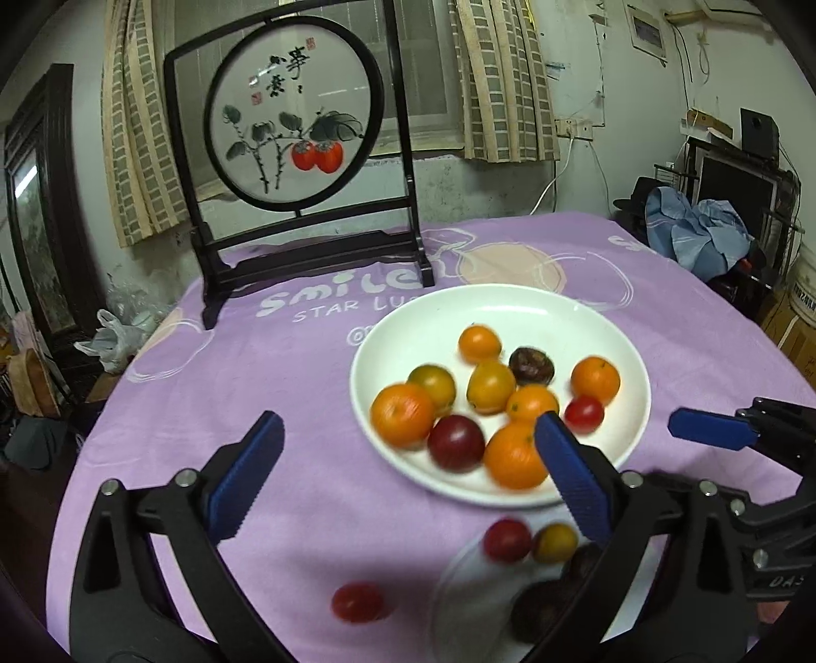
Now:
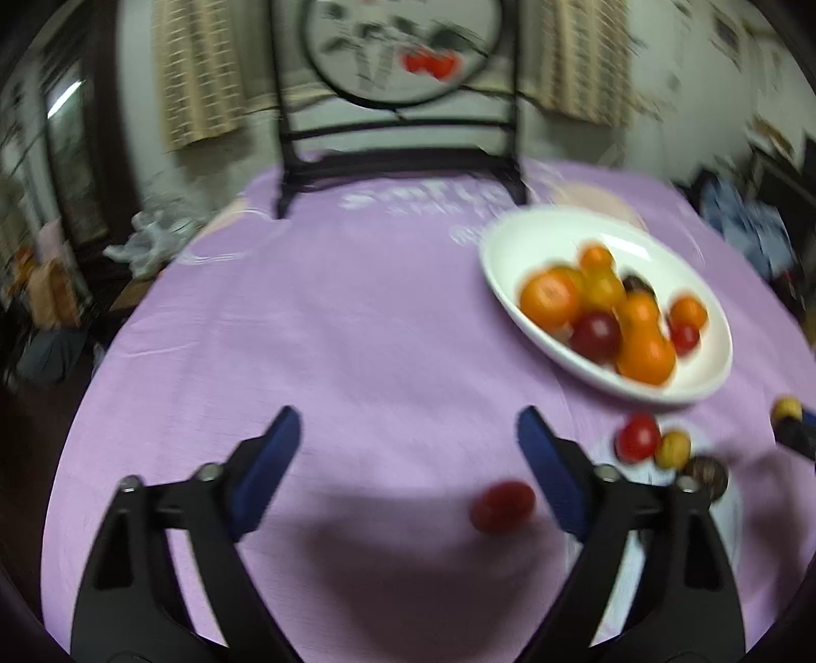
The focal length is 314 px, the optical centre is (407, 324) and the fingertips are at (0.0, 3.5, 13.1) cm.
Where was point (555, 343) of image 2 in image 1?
[405, 464]
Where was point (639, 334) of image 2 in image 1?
[498, 440]
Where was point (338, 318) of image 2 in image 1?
[240, 436]
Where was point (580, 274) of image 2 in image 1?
[446, 374]
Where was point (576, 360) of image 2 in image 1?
[425, 479]
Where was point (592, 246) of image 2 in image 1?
[474, 333]
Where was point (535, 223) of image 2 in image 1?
[414, 317]
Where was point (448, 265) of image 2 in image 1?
[338, 373]
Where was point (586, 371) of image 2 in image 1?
[437, 488]
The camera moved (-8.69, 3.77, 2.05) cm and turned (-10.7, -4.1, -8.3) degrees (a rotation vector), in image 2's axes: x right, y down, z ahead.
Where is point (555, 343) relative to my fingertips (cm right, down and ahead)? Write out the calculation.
Match in image 1: (405, 464)
Lens distortion: too large to triangulate
Depth by eye ≈ 16.7 cm
Right of the camera ≈ 8.5 cm
Down from the camera ≈ 1.2 cm
From the fingertips = (right, down, depth) - fingertips = (8.5, 1.2, 16.7) - (0.0, 3.5, 13.1) = (8.5, -2.3, 3.6) cm
Would closing now pinch that exact spot? no
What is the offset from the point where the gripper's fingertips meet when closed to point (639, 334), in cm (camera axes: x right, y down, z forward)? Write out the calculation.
Match in image 1: (498, 440)
Lens distortion: too large to triangulate
Depth by eye ≈ 16.0 cm
Right of the camera ≈ 14.7 cm
Down from the camera ≈ 0.7 cm
From the fingertips = (right, down, depth) - fingertips = (14.7, 0.7, 16.0) - (0.0, 3.5, 13.1) = (14.7, -2.8, 2.9) cm
Would closing now pinch that exact spot? no
